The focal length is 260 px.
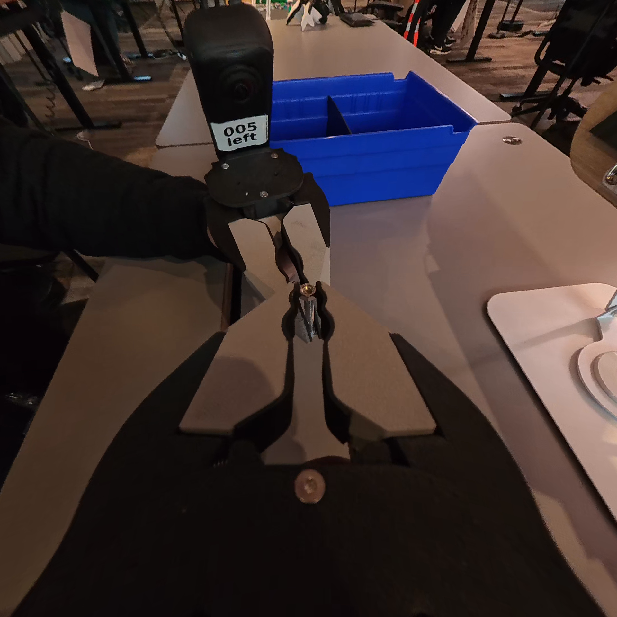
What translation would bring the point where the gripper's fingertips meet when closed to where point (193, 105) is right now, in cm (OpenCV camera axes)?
(-28.0, -48.3, 48.2)

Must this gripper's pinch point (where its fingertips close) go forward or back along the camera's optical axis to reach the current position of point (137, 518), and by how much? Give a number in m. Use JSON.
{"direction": "back", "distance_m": 0.107}

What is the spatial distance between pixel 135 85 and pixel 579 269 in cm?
434.3

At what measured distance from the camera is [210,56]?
130 mm

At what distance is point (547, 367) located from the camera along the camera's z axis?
9.61 inches

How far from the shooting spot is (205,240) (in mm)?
305

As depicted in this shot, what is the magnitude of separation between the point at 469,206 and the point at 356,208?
0.17m

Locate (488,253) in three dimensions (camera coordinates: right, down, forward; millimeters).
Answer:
(233, -72, 336)

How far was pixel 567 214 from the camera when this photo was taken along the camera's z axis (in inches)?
14.81

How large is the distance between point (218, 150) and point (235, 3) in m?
0.08

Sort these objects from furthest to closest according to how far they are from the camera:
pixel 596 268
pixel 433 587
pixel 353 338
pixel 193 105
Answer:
pixel 193 105, pixel 596 268, pixel 353 338, pixel 433 587

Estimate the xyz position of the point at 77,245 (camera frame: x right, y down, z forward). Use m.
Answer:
(-0.298, -0.082, 0.334)

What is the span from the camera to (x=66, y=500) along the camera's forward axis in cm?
19.5

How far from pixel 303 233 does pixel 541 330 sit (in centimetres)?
26.8

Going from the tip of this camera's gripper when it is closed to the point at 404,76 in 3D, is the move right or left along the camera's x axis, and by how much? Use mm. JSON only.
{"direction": "right", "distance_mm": 267}

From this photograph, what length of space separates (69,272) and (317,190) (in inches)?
67.94

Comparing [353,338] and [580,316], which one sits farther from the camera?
[580,316]

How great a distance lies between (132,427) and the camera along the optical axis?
2.50 inches

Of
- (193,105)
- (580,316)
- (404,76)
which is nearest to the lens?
(580,316)

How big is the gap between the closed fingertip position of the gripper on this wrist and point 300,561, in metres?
0.12

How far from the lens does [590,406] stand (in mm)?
223

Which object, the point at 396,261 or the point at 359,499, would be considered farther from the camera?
the point at 396,261

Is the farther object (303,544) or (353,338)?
(353,338)

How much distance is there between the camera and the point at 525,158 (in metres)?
0.47

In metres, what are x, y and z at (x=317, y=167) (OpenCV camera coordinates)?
(0.012, -0.181, 0.333)

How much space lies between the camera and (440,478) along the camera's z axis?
5.5 centimetres
